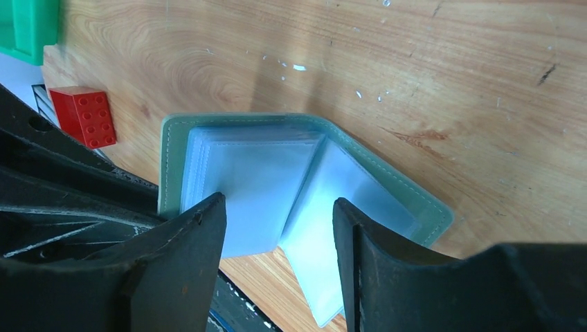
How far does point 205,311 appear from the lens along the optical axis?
0.114 meters

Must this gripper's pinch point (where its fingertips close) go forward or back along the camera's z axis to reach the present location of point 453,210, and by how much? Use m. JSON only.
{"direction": "back", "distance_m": 0.018}

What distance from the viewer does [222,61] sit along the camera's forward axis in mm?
199

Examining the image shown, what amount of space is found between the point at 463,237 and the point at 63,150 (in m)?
0.190

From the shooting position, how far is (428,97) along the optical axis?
0.408 feet

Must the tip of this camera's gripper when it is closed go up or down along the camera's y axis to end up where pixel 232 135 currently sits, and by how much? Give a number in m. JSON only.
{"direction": "up", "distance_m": 0.031}

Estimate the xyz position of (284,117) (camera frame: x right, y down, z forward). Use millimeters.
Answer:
(-3, -23, 145)

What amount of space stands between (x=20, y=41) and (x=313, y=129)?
417 millimetres

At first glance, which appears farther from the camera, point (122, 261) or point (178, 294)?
point (178, 294)

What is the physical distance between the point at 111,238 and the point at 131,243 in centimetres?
8.8

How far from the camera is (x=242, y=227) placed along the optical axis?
0.171 metres

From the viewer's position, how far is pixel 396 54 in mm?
127

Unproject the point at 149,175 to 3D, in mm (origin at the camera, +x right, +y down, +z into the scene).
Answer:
(-158, 12, 333)

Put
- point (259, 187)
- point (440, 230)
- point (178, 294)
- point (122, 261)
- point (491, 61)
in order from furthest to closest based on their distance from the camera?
point (259, 187)
point (440, 230)
point (491, 61)
point (178, 294)
point (122, 261)

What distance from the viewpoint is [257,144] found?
13.5 centimetres

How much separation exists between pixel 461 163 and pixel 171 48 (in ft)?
0.719

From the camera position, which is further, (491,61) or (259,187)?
(259,187)

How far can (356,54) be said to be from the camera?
5.48 inches

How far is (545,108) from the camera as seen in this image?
10.2 cm

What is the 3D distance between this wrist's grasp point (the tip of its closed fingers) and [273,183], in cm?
1.1

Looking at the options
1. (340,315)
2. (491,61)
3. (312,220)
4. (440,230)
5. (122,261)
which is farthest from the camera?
(340,315)

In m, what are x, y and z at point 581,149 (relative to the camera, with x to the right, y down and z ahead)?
(0.098, -0.005, 0.099)

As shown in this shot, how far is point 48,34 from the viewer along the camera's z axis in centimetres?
37.3

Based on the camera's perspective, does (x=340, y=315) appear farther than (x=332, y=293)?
Yes

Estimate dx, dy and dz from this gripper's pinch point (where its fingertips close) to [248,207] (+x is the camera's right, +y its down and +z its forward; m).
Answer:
(-0.017, 0.005, 0.012)

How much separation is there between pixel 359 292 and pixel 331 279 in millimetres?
84

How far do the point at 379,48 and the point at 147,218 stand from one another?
137 mm
